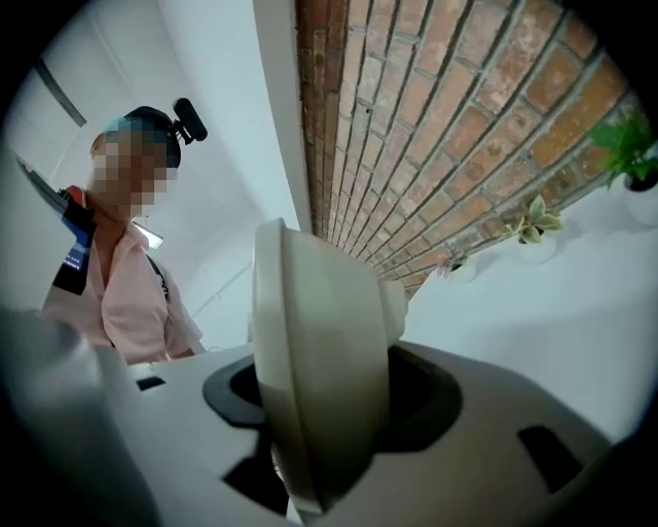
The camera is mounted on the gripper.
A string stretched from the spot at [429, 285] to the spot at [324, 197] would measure 0.639 metres.
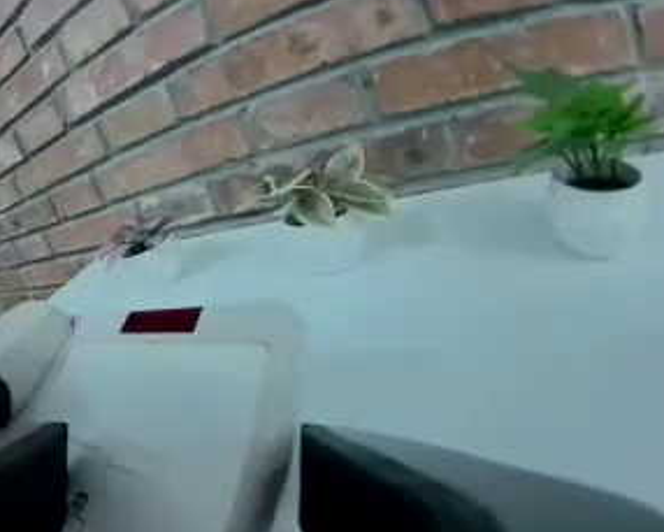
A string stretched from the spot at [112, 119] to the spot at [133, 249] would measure 0.187 metres.
